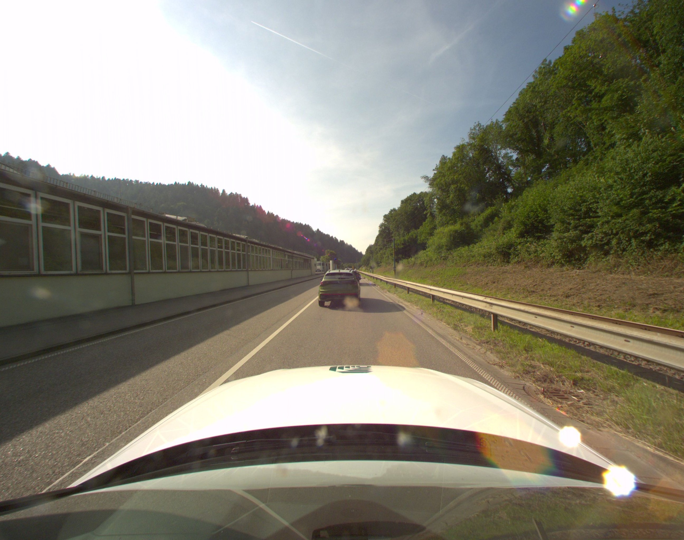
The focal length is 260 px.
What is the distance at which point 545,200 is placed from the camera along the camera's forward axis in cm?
2063

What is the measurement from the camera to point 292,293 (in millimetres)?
16534

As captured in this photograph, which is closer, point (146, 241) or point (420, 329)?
point (420, 329)

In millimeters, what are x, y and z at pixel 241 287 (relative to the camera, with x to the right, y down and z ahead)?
(-8595, 1530, 20797)

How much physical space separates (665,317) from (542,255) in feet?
38.7

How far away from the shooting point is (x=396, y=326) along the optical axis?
6752 mm

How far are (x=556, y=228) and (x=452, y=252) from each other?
2027 centimetres

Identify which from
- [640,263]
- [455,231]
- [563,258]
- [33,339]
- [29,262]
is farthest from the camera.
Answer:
[455,231]

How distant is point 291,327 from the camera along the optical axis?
22.7 ft

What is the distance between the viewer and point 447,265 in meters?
37.0

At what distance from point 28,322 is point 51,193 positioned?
381 centimetres

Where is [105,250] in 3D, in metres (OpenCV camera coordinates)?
(-8.95, -0.66, 9.49)

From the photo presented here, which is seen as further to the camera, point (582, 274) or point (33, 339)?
point (582, 274)

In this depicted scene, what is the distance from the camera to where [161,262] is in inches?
487

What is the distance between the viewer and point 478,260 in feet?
94.1

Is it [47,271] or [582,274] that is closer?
[47,271]

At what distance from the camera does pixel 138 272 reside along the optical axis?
1098cm

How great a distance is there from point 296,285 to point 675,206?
82.1ft

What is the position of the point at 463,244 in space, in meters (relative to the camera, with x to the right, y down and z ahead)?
(18.03, -3.73, 39.51)

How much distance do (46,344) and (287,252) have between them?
32.8 m

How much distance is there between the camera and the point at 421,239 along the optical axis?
7200 cm

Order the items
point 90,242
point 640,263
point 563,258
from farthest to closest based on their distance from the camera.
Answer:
point 563,258, point 640,263, point 90,242

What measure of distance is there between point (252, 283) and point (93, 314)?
15.0 metres
